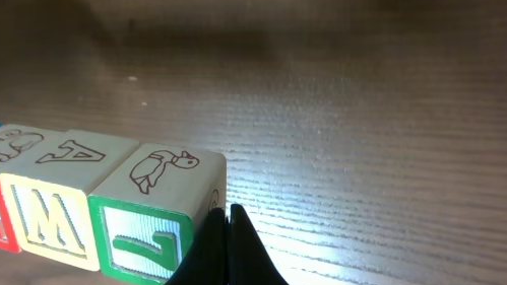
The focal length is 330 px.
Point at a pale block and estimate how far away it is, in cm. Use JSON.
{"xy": [48, 186], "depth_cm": 9.1}
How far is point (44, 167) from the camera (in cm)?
9.8
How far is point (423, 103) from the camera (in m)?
0.160
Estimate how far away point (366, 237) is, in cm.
17.3
